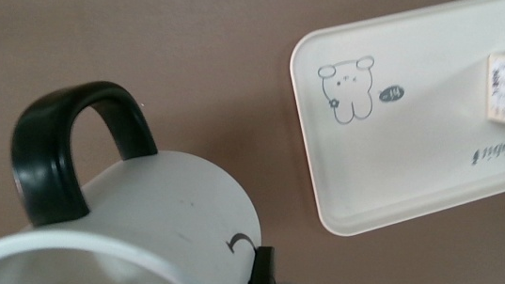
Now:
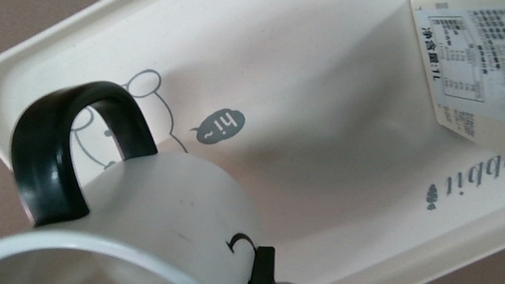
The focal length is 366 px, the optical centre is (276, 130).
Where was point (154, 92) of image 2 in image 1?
[368, 66]
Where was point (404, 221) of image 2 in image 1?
[459, 168]
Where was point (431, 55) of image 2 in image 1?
[494, 82]
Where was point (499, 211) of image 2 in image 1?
[503, 173]
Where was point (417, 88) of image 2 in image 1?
[481, 98]
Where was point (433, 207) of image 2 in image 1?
[475, 163]
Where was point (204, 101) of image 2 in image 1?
[389, 77]
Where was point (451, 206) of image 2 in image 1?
[482, 165]
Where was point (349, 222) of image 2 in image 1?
[433, 161]
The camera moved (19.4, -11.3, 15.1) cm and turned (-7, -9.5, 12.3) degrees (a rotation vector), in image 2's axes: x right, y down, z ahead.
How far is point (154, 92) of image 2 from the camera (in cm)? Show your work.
In image 1: (368, 66)
Lens distortion: small
Without the rotation = (368, 66) rotated by (7, 9.5, -12.3) degrees = (417, -13)
Disparity in x = 417 − 154 = 263 px
Pixels from centre = 417 − 276 = 141 px
Depth = (focal length × move right − pixels from centre × move ahead) / disparity = (366 × 19.4 − 141 × 15.1) / 263 = (7100.4 − 2129.1) / 263 = 4971.3 / 263 = 18.9 cm
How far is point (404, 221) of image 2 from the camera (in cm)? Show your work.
In image 1: (459, 168)
Lens distortion: small
Without the rotation = (459, 168) rotated by (7, 9.5, -12.3) degrees = (542, 74)
Disparity in y = 74 − 221 = -147 px
Pixels from centre = 74 − 130 = -56 px
Depth = (focal length × move down − pixels from centre × move ahead) / disparity = (366 × (-11.3) − (-56) × 15.1) / (-147) = (-4135.8 − (-845.6)) / (-147) = -3290.2 / (-147) = 22.4 cm
